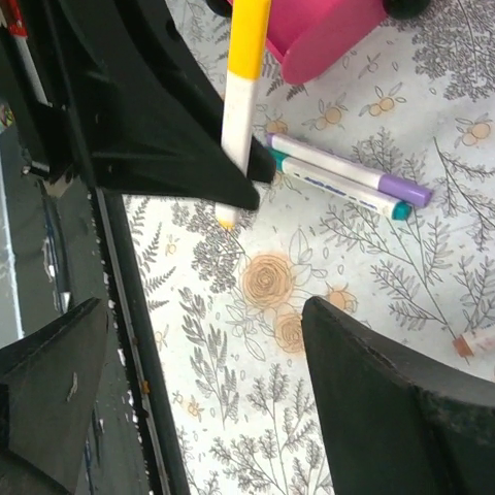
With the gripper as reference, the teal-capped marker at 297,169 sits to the right.
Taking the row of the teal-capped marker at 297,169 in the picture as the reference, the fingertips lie below it.
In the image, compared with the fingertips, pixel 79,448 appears lower.
